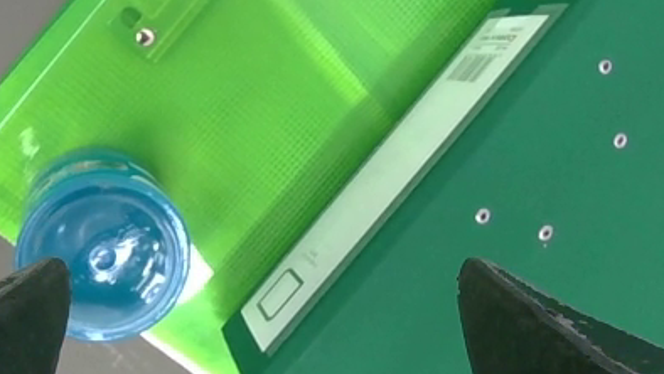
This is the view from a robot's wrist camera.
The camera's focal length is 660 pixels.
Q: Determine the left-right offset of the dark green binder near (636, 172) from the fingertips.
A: My estimate is 16.5 cm to the right.
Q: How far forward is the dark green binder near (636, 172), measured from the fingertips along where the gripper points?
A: That'd be 11.3 cm.
